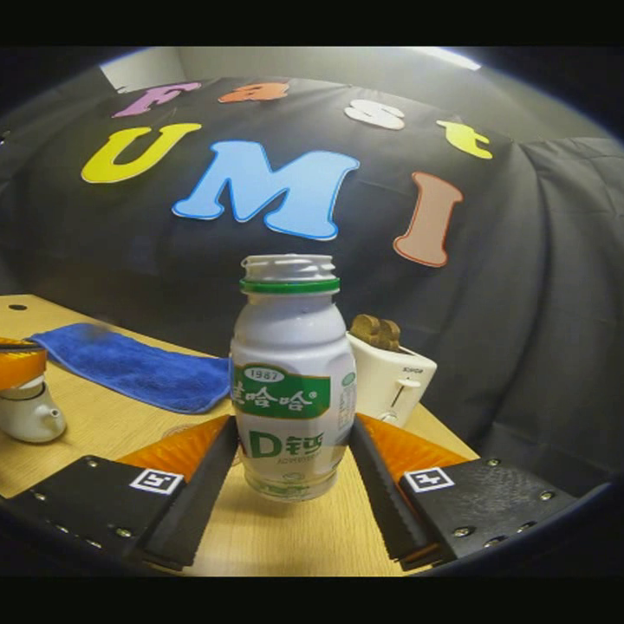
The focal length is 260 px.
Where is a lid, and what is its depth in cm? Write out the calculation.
Pixel: (291, 274)
Opposite edges: (245, 273), (333, 273)
Size in pixels = 333 - 245 = 88 px
Actual size ≈ 3.6 cm
Depth = focal length · actual size / size in pixels = 260 · 3.6 / 88 = 10.6 cm
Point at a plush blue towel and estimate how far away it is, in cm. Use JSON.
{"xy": [179, 382], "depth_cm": 33.2}
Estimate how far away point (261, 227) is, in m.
0.505
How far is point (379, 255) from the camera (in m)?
0.513
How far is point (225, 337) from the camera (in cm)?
56.5
